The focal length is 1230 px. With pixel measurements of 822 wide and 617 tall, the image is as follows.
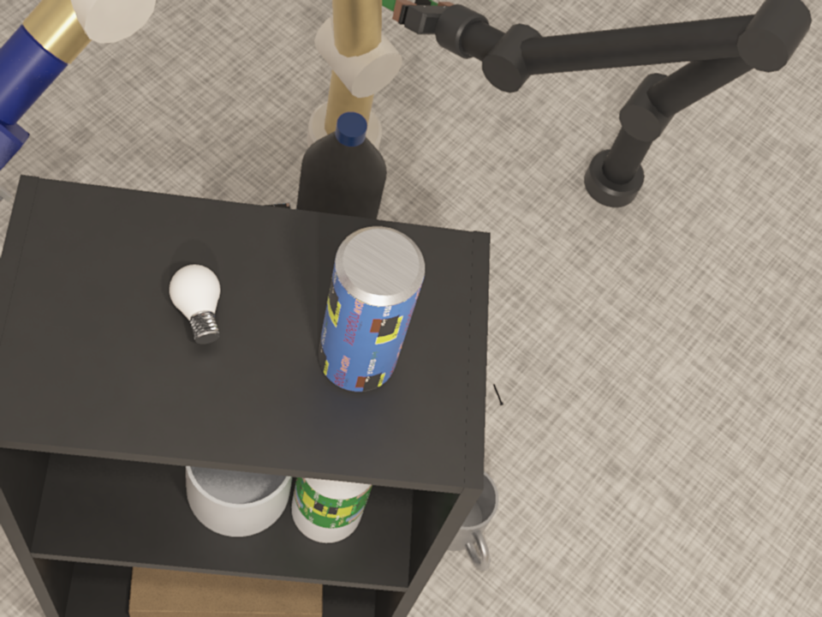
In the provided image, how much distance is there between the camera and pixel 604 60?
4.425 ft

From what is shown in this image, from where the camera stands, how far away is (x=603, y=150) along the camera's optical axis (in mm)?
1572

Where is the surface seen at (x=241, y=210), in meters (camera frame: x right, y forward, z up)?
(-0.121, 0.879, 0.070)

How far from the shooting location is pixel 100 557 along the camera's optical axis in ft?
3.311

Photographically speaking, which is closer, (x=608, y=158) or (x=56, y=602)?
(x=56, y=602)

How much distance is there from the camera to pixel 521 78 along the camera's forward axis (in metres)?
1.400

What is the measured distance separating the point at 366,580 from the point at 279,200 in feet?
1.992

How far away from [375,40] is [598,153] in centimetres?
36.5

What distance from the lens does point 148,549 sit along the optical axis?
3.339 feet

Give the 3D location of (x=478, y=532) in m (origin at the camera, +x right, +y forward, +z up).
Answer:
(0.070, 1.278, -0.232)

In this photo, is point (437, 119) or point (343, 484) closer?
point (343, 484)

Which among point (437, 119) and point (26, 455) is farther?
point (437, 119)

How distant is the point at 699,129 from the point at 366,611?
79.3 centimetres

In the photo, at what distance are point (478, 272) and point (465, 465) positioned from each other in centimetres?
14.7

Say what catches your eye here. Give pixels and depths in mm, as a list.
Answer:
- bulb (197, 300): 811 mm

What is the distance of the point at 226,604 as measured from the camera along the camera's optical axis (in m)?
1.235

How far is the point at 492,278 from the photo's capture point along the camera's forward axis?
4.917 ft

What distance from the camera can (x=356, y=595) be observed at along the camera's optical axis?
1286 millimetres
